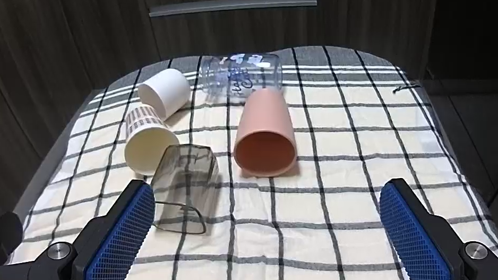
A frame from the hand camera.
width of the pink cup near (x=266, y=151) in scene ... 7cm
